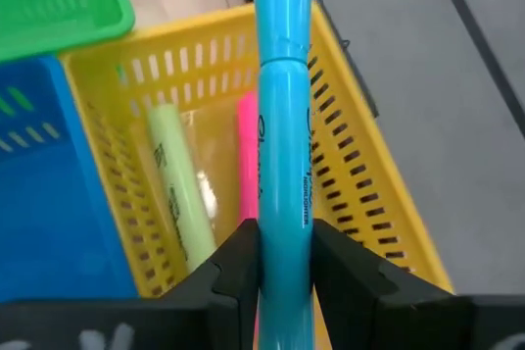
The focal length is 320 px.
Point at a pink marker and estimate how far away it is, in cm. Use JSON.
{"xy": [247, 105], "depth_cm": 16.6}
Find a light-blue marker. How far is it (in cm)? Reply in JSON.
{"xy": [295, 326], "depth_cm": 8.9}
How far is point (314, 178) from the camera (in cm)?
18.0
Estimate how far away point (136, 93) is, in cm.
15.0
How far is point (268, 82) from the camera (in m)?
0.091
